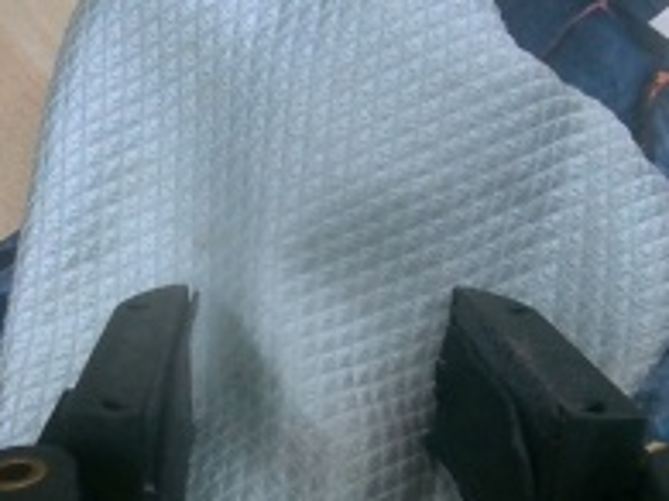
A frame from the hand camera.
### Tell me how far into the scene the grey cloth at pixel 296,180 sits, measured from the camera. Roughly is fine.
10 centimeters

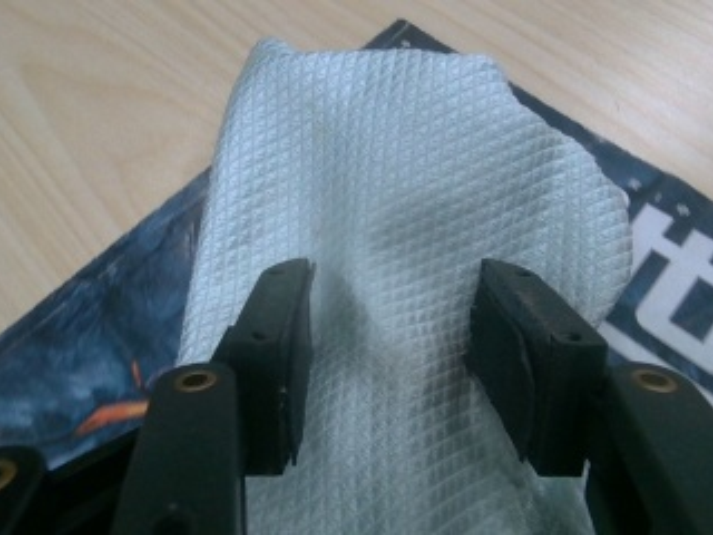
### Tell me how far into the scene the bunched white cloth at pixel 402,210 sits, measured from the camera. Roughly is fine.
10 centimeters

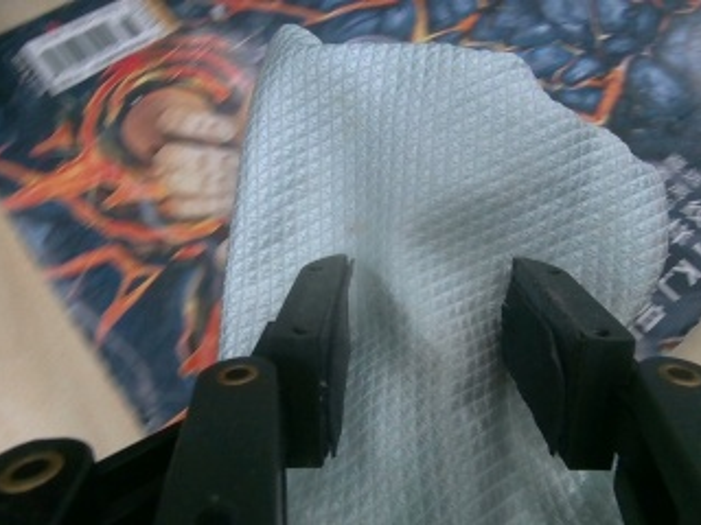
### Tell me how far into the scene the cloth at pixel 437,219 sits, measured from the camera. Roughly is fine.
9 centimeters

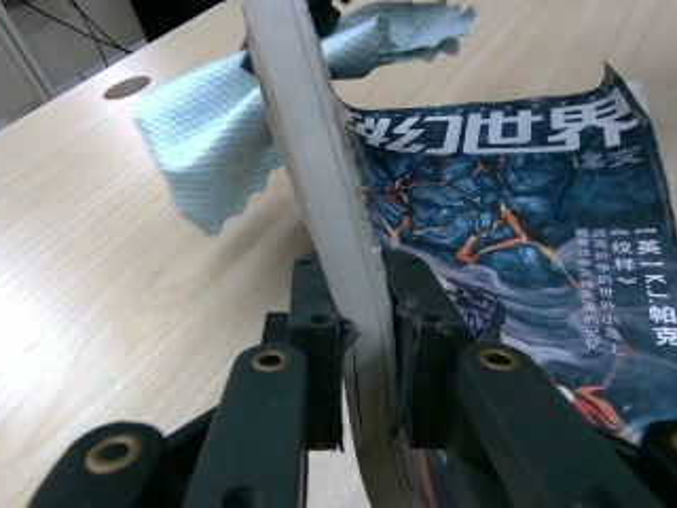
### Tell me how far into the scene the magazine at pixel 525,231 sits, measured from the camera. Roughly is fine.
22 centimeters

